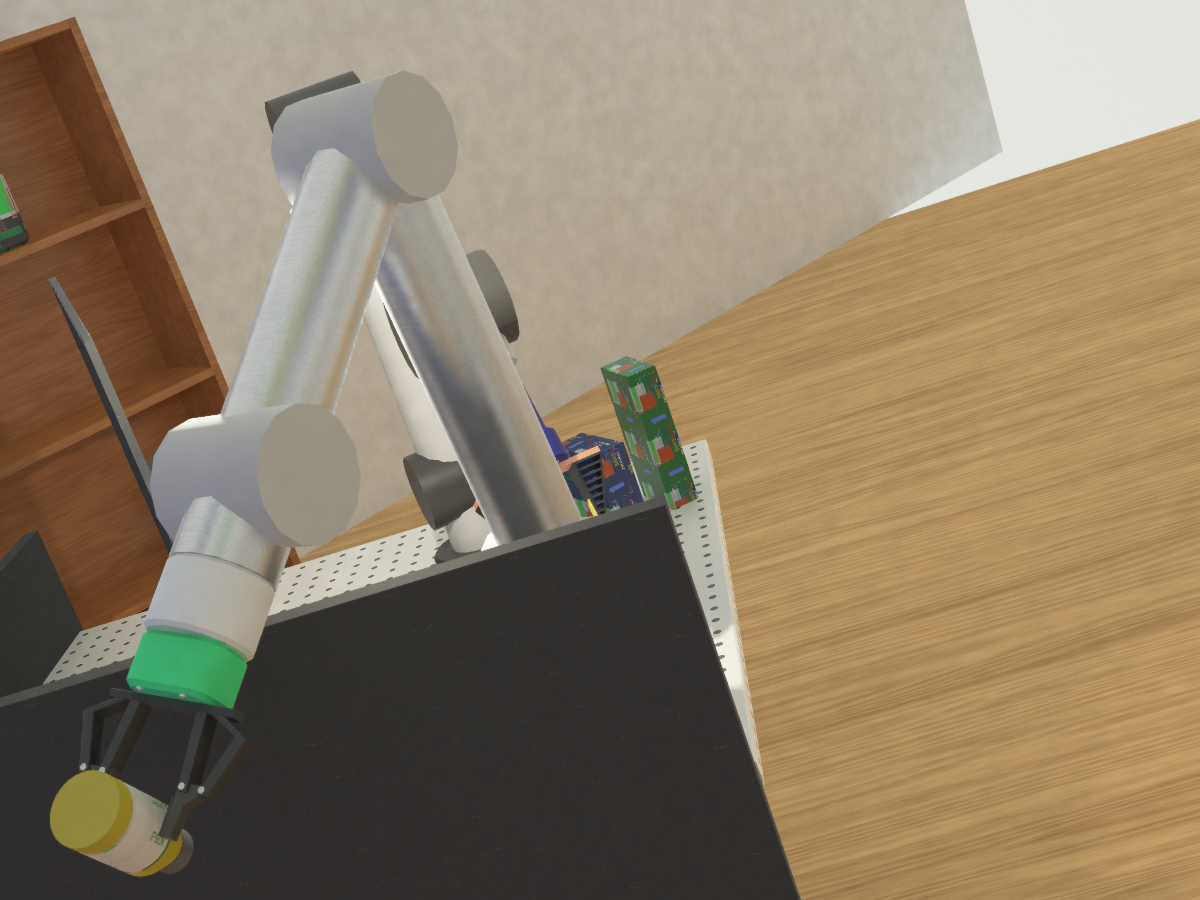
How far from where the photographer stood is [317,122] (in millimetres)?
1283

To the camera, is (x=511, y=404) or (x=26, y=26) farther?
(x=26, y=26)

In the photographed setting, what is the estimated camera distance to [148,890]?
1.29m

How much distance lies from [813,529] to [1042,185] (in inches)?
104.24

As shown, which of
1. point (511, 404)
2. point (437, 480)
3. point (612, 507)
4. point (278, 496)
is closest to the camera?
point (278, 496)

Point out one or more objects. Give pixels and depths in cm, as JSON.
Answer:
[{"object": "box", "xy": [649, 431], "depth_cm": 199.7}]

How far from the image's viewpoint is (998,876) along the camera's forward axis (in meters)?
2.37

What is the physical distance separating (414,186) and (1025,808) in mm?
1611

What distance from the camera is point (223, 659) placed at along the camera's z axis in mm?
1103

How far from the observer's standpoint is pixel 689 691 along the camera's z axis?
1229mm

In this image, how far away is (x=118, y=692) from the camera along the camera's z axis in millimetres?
1125

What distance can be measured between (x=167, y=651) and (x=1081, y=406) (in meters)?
3.12

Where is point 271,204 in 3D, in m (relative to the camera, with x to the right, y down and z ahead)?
(-0.887, -0.663, 4.621)

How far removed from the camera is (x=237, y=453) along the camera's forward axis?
1.12 metres

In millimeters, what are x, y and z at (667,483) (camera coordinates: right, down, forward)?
(80, 39, 2017)

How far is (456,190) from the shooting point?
196.83 inches

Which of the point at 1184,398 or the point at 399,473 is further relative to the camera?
the point at 399,473

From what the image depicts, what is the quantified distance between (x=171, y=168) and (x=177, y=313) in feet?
5.69
